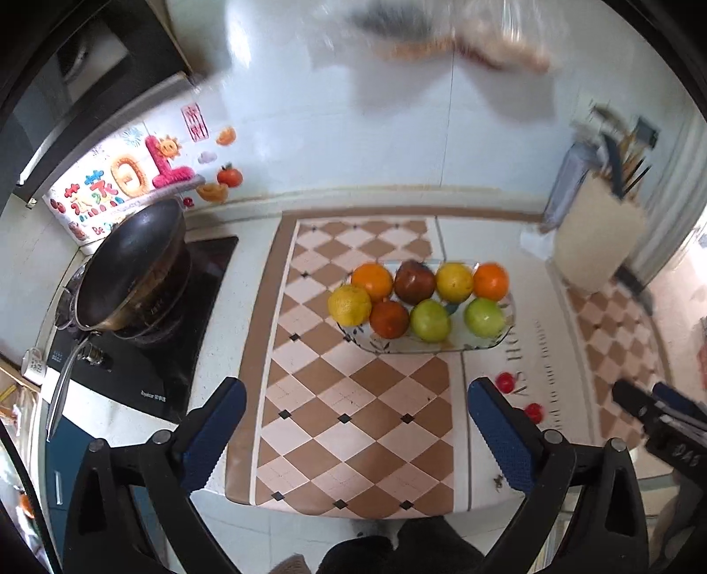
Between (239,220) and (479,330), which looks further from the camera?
(239,220)

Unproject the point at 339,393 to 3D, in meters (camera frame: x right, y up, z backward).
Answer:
(-0.022, -0.129, -0.357)

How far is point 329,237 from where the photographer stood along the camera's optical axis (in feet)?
1.702

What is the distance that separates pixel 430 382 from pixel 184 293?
1.578ft

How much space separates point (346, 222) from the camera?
54.1 cm

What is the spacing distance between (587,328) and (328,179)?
58.9cm

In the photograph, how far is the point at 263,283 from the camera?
471mm

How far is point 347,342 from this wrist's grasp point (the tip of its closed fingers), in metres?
0.269

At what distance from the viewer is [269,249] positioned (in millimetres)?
517

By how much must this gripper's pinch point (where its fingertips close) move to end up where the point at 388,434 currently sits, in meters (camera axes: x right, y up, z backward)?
(0.044, -0.141, -0.190)

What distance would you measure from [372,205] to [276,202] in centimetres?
20.9

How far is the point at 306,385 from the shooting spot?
367 mm

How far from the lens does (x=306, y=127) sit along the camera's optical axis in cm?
41.3

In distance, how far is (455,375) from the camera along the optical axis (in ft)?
1.165

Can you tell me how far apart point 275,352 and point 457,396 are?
27.4 centimetres

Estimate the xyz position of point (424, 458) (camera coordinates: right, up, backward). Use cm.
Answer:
(8.9, -20.4, -29.8)

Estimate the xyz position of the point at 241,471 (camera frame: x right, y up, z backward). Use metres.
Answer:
(-0.158, -0.240, -0.298)

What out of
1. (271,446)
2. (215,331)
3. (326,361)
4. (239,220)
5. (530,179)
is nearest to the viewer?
(271,446)

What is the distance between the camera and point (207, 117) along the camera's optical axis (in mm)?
368

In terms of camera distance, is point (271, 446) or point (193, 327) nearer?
point (271, 446)

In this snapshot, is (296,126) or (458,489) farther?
(296,126)

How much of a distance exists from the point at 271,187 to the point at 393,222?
0.271m

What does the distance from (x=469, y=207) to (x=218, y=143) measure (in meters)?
0.550

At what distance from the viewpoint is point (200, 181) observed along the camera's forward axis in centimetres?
49.6

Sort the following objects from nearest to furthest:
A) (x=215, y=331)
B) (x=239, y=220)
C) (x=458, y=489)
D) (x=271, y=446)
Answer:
(x=458, y=489) < (x=271, y=446) < (x=215, y=331) < (x=239, y=220)

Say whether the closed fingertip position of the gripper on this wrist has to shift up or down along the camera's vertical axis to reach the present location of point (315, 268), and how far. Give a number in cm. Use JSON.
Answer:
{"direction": "up", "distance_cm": 9.1}

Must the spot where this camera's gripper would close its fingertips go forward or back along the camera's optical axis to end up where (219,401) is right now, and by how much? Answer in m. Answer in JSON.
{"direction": "back", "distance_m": 0.044}
